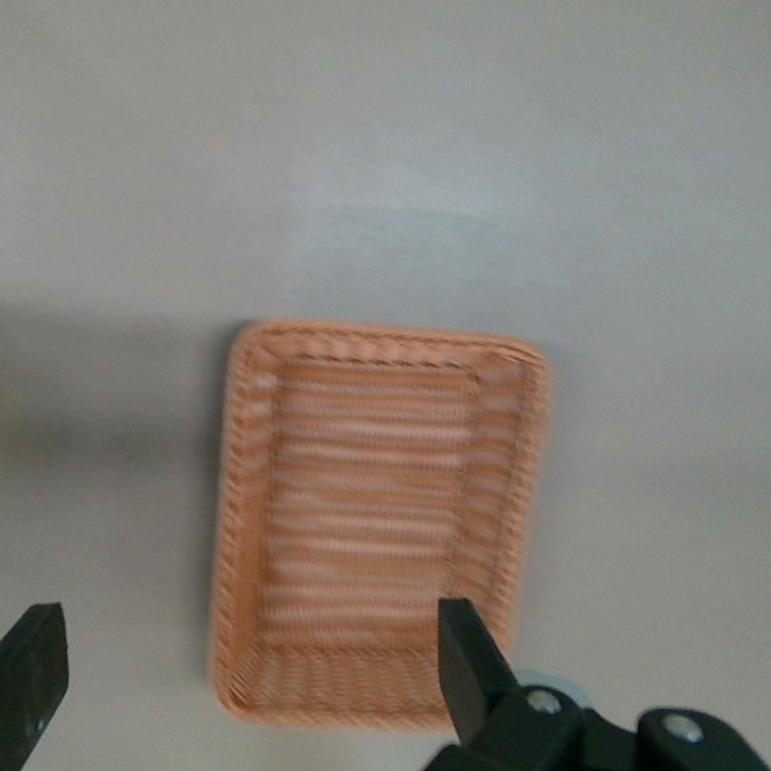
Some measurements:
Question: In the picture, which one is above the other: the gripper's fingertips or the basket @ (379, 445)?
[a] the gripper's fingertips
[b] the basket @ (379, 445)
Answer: [b] the basket @ (379, 445)

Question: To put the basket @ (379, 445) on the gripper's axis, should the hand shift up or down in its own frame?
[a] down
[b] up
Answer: [a] down

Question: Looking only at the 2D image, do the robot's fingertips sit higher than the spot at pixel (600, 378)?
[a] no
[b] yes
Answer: [a] no

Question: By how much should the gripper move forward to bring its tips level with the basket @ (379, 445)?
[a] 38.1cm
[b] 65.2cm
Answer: [a] 38.1cm

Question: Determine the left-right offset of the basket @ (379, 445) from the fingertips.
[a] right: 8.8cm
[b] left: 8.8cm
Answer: [a] right: 8.8cm

